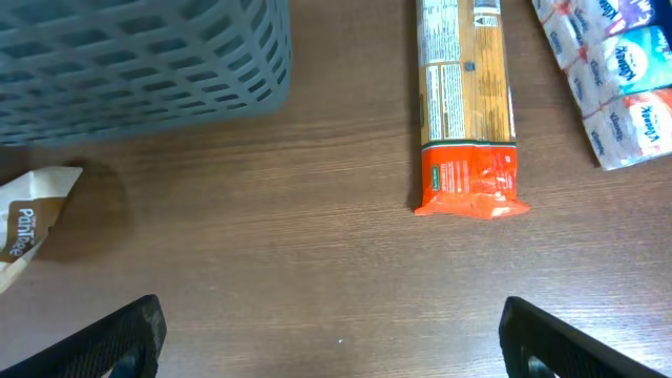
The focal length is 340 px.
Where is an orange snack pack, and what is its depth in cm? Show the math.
Pixel: (469, 159)
Opposite edges: (421, 109), (511, 109)
Apparent size = 511 - 421 = 90 px
Actual size ~ 8.6 cm
Distance = focal length * actual size / apparent size = 340 * 8.6 / 90 = 32.5 cm
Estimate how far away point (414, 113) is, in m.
0.358
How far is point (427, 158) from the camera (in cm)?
32.0
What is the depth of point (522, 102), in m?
0.344
